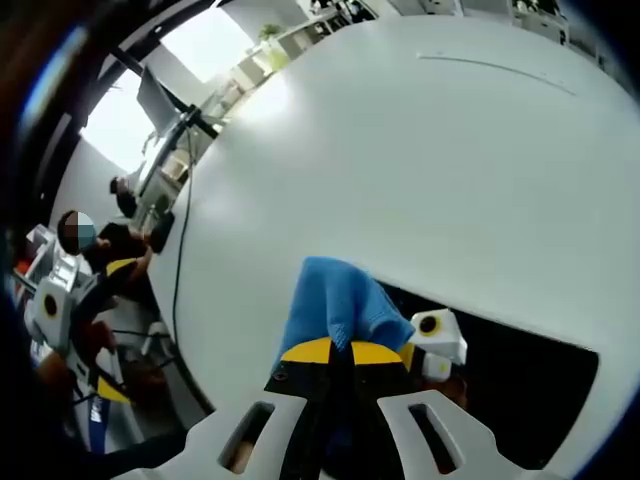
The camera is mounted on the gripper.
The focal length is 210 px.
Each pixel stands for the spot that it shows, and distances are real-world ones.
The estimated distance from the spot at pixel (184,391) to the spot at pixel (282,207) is 152.0 cm.
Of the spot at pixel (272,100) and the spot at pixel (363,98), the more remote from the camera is the spot at pixel (272,100).
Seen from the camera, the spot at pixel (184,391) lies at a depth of 88.4 cm.
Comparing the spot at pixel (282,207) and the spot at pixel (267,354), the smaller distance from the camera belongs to the spot at pixel (267,354).
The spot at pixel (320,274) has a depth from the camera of 12.8 cm.
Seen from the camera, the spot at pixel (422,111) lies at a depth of 18.2 cm.
